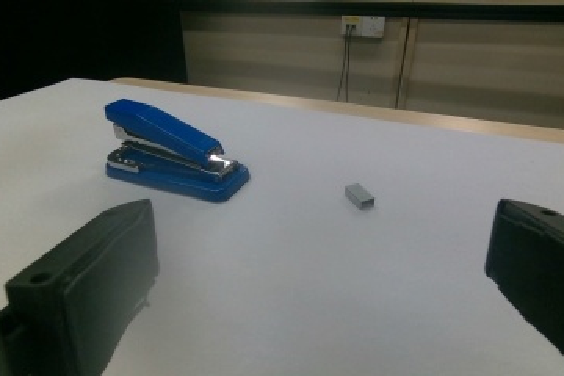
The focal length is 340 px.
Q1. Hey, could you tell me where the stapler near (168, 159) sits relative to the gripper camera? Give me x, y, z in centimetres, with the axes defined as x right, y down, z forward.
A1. [-10.4, -2.4, 29.2]

